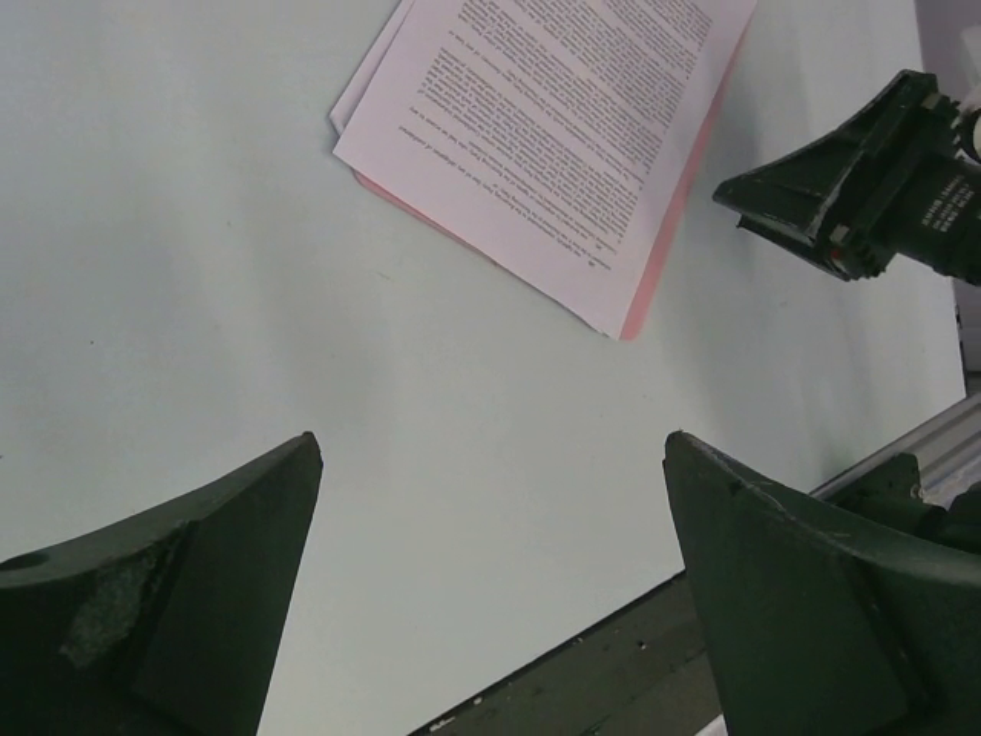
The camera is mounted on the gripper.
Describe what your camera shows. A few sheets of paper, the top one printed with text and a pinkish-red one beneath it, lie on a white surface, with two dark gripper fingers in the foreground and another black gripper at the right.
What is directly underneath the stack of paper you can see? The stack of paper is lying on a white tabletop.
How far does the sheets at (569, 124) sit to either side of the jaws in cm? Format: JSON Use signs: + is right. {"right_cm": 3.3}
fingertips to the sheets at (569, 124), forward component along the gripper's axis only in cm? Format: JSON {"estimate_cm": 28.6}
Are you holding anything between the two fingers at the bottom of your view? No, there is nothing between those fingers.
